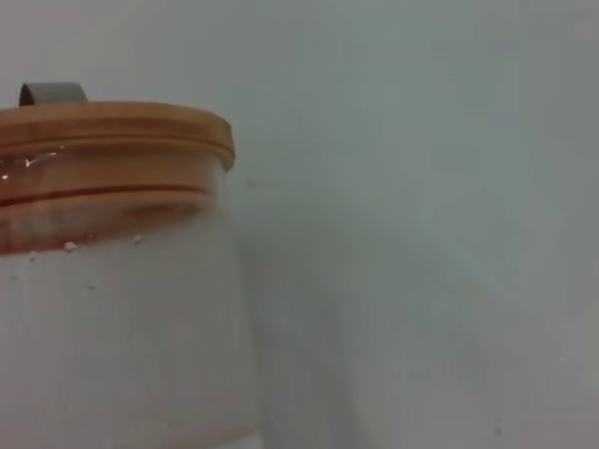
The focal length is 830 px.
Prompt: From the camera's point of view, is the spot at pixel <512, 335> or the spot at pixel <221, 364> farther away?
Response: spot at pixel <512, 335>

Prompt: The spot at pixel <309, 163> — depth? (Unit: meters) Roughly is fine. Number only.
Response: 0.45

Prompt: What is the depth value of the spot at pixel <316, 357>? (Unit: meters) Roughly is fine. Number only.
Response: 0.44

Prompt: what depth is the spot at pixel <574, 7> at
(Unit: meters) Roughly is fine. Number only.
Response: 0.41

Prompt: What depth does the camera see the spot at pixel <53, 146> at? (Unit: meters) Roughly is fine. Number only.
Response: 0.30

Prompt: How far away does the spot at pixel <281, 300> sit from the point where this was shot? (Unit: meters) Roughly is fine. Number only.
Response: 0.45

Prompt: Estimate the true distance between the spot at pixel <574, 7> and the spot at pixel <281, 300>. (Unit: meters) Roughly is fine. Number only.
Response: 0.21

